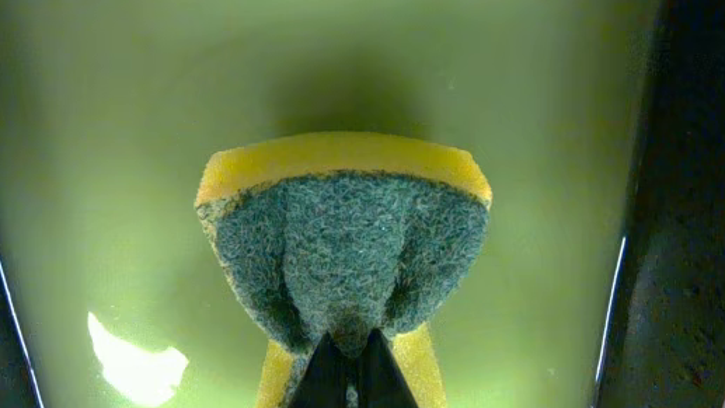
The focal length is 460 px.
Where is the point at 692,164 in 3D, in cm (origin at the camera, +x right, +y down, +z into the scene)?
(7.0, -0.8, 9.6)

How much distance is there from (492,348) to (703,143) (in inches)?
2.92

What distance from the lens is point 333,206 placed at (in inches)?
3.37

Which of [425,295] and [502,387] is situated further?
[502,387]

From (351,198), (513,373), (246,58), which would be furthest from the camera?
(513,373)

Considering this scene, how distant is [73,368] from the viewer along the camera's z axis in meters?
0.141

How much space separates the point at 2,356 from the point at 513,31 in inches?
6.54

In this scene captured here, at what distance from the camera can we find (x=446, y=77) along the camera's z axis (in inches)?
4.24

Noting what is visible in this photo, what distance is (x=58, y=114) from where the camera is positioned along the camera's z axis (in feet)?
0.375

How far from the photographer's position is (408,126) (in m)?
0.112

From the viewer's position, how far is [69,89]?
112mm

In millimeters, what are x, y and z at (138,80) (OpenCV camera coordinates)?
(-55, -30, 111)

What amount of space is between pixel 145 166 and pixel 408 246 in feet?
0.242

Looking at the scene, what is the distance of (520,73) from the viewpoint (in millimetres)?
107

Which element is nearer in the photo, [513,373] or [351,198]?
[351,198]

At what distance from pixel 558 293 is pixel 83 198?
132 mm

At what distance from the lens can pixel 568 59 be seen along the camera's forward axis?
0.345 feet

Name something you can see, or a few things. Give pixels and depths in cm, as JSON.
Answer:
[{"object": "green tray", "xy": [105, 152], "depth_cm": 11.7}]
